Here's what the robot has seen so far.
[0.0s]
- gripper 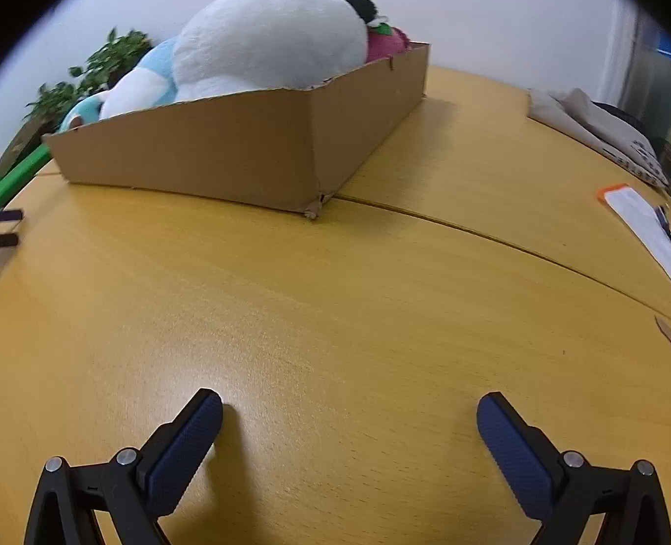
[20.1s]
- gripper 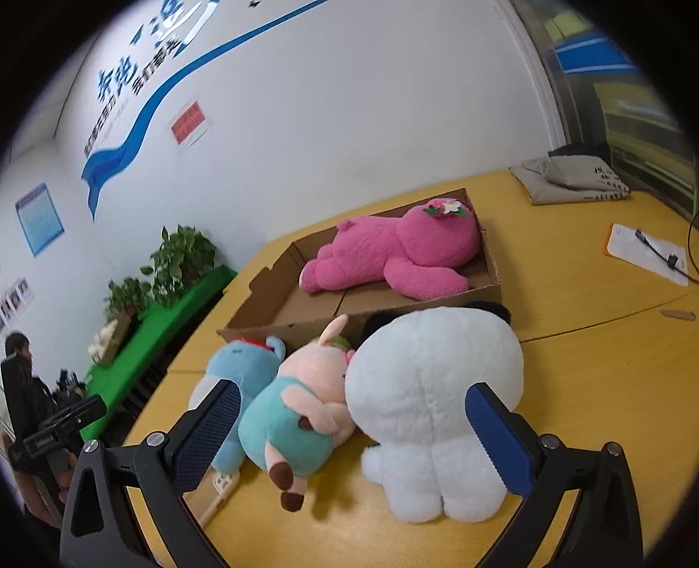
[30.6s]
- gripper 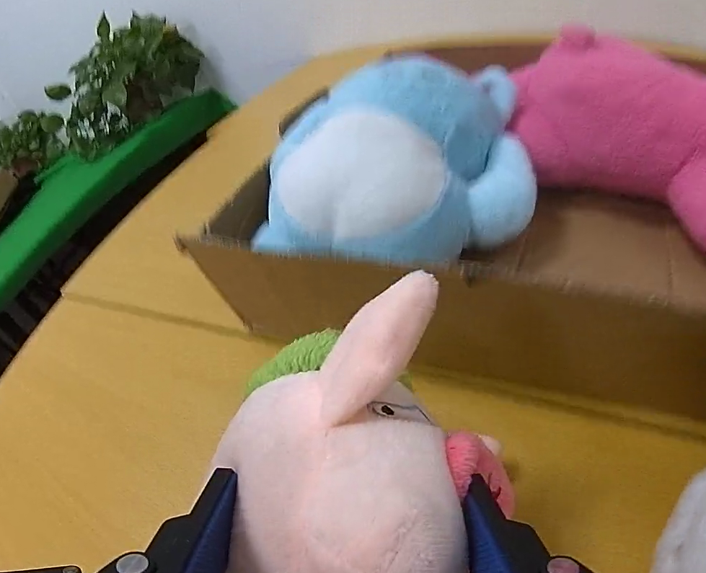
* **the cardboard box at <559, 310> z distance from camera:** 15.4 cm.
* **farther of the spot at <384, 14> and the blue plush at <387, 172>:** The spot at <384, 14>.
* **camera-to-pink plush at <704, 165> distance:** 20.5 cm.
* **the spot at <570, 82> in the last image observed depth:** 24.8 cm.
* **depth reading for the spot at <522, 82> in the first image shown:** 62.4 cm.
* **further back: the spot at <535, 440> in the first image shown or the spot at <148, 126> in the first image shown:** The spot at <148, 126> in the first image shown.
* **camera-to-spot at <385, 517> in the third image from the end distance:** 8.2 cm.
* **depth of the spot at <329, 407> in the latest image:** 9.5 cm.
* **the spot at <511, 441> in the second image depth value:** 6.7 cm.
